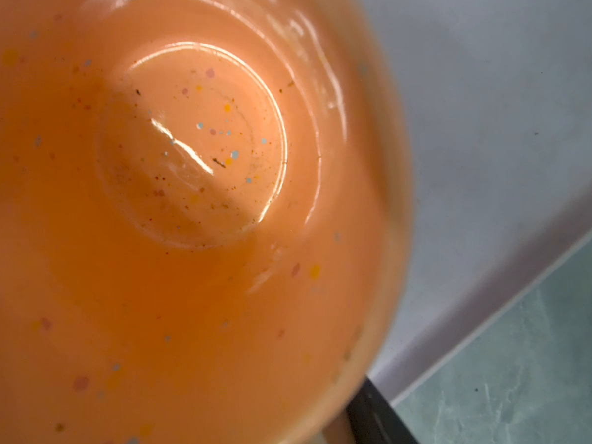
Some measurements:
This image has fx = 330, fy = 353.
Does the spot at pixel x=425, y=216 or the spot at pixel x=130, y=416 sit farther from the camera?
The spot at pixel x=425, y=216
Does the spot at pixel x=496, y=102 or the spot at pixel x=228, y=145 sit farther from the camera?
The spot at pixel x=496, y=102
The spot at pixel x=517, y=73 — depth?
Approximately 0.133 m
Estimate, in the real 3D scene, the distance from the spot at pixel x=228, y=145 to the spot at pixel x=517, y=73.
Approximately 0.111 m
Based on this photo, what's the distance between the spot at pixel x=496, y=102 and the spot at pixel x=546, y=5?
Approximately 0.033 m
how far is it the spot at pixel x=540, y=28 to the spot at pixel x=425, y=216
Approximately 0.075 m
Estimate how far from the lens the spot at pixel x=540, y=28 is.
Approximately 0.129 m
How far into the scene is the spot at pixel x=546, y=5, counting from the camera?
Approximately 0.126 m
